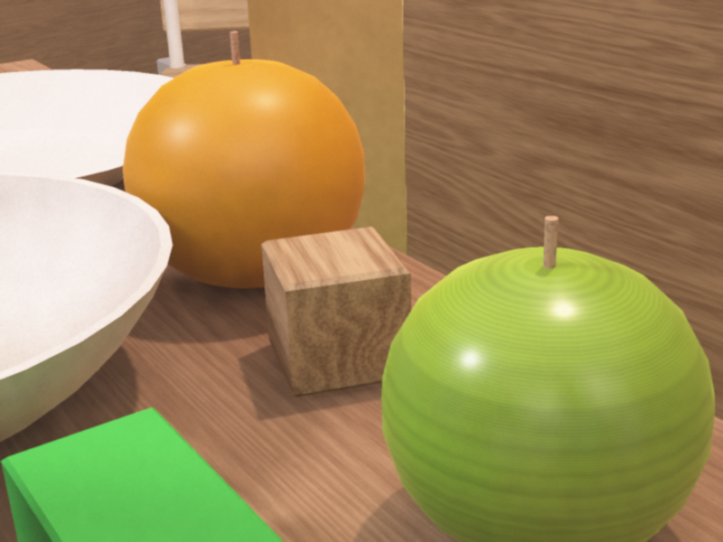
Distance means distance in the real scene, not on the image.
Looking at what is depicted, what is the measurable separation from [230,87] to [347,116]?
0.137 feet

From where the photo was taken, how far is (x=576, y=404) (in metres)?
0.183

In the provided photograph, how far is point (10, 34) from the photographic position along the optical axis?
2746 millimetres

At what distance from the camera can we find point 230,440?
0.265 metres

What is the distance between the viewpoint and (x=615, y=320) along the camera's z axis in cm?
19.1

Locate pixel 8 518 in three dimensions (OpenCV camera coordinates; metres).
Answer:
(-0.082, 0.057, 0.238)

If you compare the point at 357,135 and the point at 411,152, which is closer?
the point at 357,135

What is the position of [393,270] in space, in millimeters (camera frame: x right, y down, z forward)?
(9, 0, 276)

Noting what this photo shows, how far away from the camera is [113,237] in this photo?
316 millimetres

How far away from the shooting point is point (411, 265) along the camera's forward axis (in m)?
0.363

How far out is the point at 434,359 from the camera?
196mm

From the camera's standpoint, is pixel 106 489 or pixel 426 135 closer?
pixel 106 489

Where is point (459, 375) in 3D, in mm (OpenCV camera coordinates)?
(18, 19, 191)

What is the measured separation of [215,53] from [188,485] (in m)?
3.199

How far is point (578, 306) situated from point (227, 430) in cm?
11.4

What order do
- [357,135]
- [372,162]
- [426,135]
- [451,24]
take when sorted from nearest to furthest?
[357,135] → [451,24] → [426,135] → [372,162]

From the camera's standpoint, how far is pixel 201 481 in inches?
7.58

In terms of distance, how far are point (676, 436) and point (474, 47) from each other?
655 millimetres

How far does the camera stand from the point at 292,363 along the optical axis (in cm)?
27.7

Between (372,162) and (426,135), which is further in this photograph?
(372,162)

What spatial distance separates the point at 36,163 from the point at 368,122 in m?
0.996

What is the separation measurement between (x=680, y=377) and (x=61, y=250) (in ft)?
0.683

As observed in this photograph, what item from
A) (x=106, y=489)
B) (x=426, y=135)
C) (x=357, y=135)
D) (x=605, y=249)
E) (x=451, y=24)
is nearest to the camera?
(x=106, y=489)
